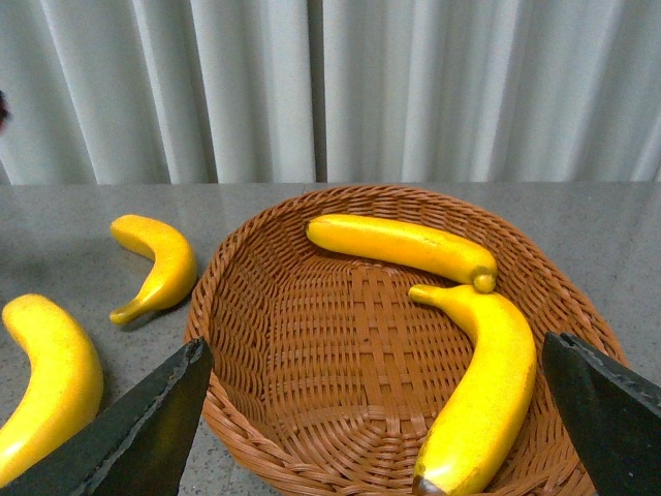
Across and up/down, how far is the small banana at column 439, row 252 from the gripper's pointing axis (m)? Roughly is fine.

It's 0.08 meters to the right and 0.11 meters down.

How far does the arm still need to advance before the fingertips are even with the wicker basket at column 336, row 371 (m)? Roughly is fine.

0.13 meters along the approach axis.

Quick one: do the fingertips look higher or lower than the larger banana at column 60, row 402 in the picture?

The fingertips are higher in the picture.

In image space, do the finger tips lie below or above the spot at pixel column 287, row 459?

The finger tips appear above the spot at pixel column 287, row 459 in the frame.

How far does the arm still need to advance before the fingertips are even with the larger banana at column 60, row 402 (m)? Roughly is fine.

0.08 meters along the approach axis.

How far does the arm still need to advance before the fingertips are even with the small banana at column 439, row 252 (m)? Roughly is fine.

0.23 meters along the approach axis.

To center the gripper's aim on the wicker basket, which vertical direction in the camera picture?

Down, as the camera sees it.

